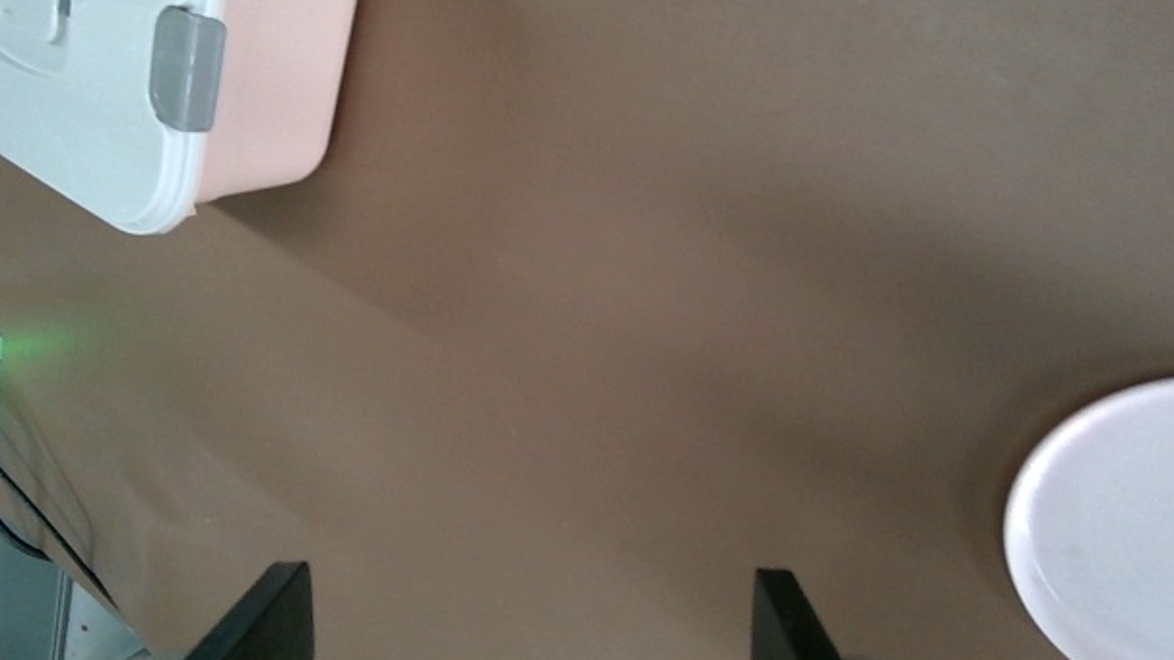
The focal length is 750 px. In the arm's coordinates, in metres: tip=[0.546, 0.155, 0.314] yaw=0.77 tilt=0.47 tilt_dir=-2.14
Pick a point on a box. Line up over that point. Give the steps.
Box: pixel (109, 18)
Going straight down, the gripper lands at: (806, 304)
Error right in the picture ≈ -0.368 m
Error up in the picture ≈ 0.169 m
Picture right, in the arm's axes = (cos(yaw), sin(yaw)) = (cos(0.77), sin(0.77)) = (0.718, 0.696)
Picture up, in the arm's axes = (-sin(yaw), cos(yaw)) = (-0.696, 0.718)
Move = error right · picture right + error up · picture up = -0.368 · (0.718, 0.696) + 0.169 · (-0.696, 0.718) = (-0.382, -0.135) m
Goal = tip + move = (0.546, 0.155) + (-0.382, -0.135) = (0.164, 0.020) m
Length of the move = √((-0.382)² + (-0.135)²) = 0.405 m
Lined up before moving (within 0.02 m)? 0.405 ≥ 0.02, so no
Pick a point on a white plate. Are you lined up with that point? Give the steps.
White plate: pixel (1128, 542)
Going straight down, the gripper lands at: (806, 304)
Error right in the picture ≈ 0.173 m
Error up in the picture ≈ -0.115 m
Picture right, in the arm's axes = (cos(yaw), sin(yaw)) = (cos(0.77), sin(0.77)) = (0.718, 0.696)
Picture up, in the arm's axes = (-sin(yaw), cos(yaw)) = (-0.696, 0.718)
Move = error right · picture right + error up · picture up = 0.173 · (0.718, 0.696) + (-0.115) · (-0.696, 0.718) = (0.204, 0.038) m
Goal = tip + move = (0.546, 0.155) + (0.204, 0.038) = (0.750, 0.193) m
Length of the move = √(0.204² + 0.038²) = 0.208 m
Lined up (within 0.02 m)? 0.208 ≥ 0.02, so no
